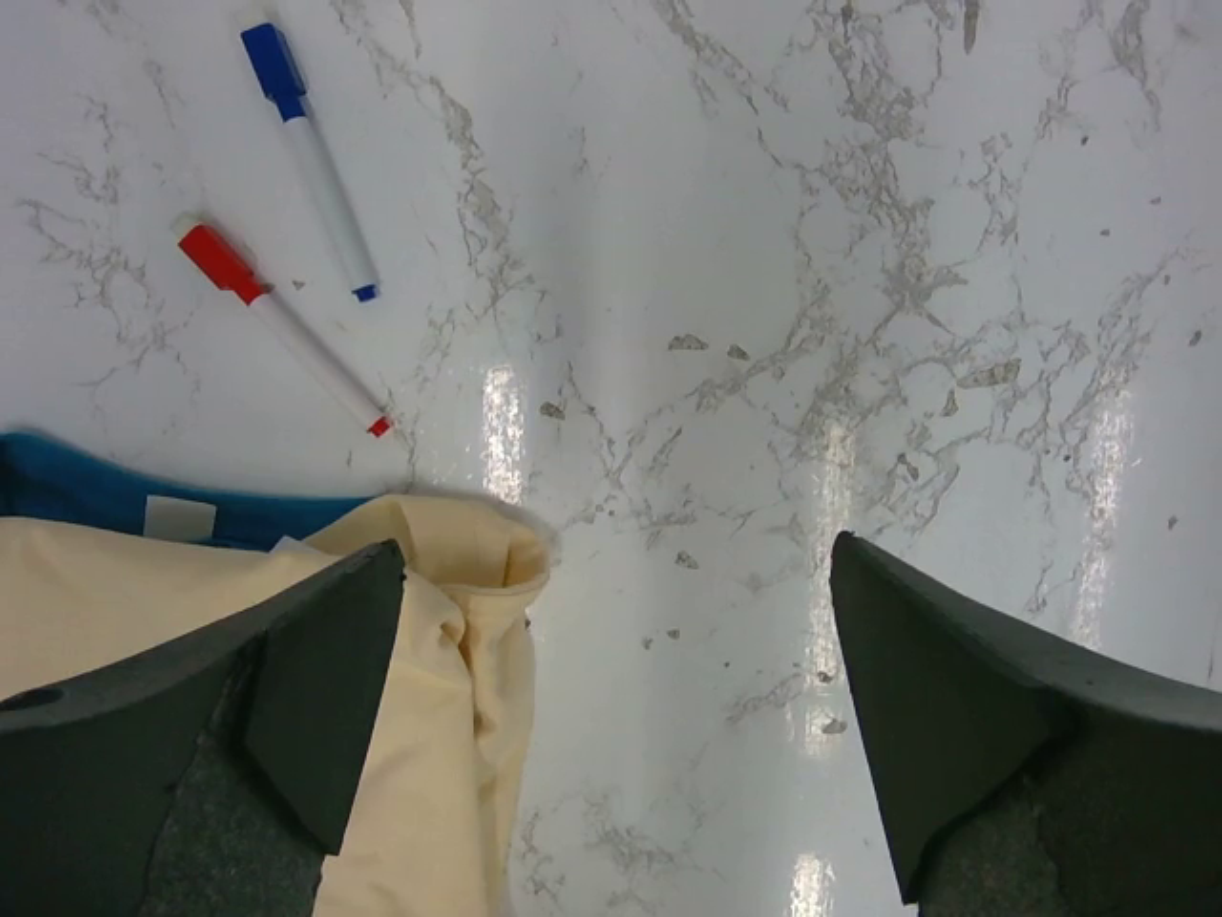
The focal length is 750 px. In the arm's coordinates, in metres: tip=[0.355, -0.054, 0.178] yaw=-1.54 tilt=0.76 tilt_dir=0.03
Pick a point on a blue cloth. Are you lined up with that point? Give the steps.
Blue cloth: pixel (77, 491)
Going straight down, the gripper lands at: (616, 458)
Gap right in the image ≈ -0.223 m
Gap up in the image ≈ -0.011 m
Image right, in the arm's axes = (cos(yaw), sin(yaw)) = (cos(-1.54), sin(-1.54)) = (0.031, -1.000)
Image up, in the arm's axes = (-sin(yaw), cos(yaw)) = (1.000, 0.031)
Move = gap right × image right + gap up × image up = -0.223 × (0.031, -1.000) + (-0.011) × (1.000, 0.031) = (-0.018, 0.223) m
Target = tip + move = (0.355, -0.054) + (-0.018, 0.223) = (0.337, 0.169) m
Length of the move = √((-0.018)² + 0.223²) = 0.224 m
Lined up (within 0.02 m)? 0.224 ≥ 0.02, so no
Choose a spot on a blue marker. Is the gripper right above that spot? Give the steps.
Blue marker: pixel (306, 157)
Going straight down, the gripper lands at: (616, 458)
Gap right in the image ≈ -0.118 m
Gap up in the image ≈ 0.119 m
Image right, in the arm's axes = (cos(yaw), sin(yaw)) = (cos(-1.54), sin(-1.54)) = (0.031, -1.000)
Image up, in the arm's axes = (-sin(yaw), cos(yaw)) = (1.000, 0.031)
Move = gap right × image right + gap up × image up = -0.118 × (0.031, -1.000) + 0.119 × (1.000, 0.031) = (0.115, 0.122) m
Target = tip + move = (0.355, -0.054) + (0.115, 0.122) = (0.470, 0.068) m
Length of the move = √(0.115² + 0.122²) = 0.168 m
Lined up (within 0.02 m)? 0.168 ≥ 0.02, so no
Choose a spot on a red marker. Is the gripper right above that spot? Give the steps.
Red marker: pixel (277, 321)
Going straight down, the gripper lands at: (616, 458)
Gap right in the image ≈ -0.134 m
Gap up in the image ≈ 0.057 m
Image right, in the arm's axes = (cos(yaw), sin(yaw)) = (cos(-1.54), sin(-1.54)) = (0.031, -1.000)
Image up, in the arm's axes = (-sin(yaw), cos(yaw)) = (1.000, 0.031)
Move = gap right × image right + gap up × image up = -0.134 × (0.031, -1.000) + 0.057 × (1.000, 0.031) = (0.053, 0.136) m
Target = tip + move = (0.355, -0.054) + (0.053, 0.136) = (0.408, 0.082) m
Length of the move = √(0.053² + 0.136²) = 0.146 m
Lined up (within 0.02 m)? 0.146 ≥ 0.02, so no
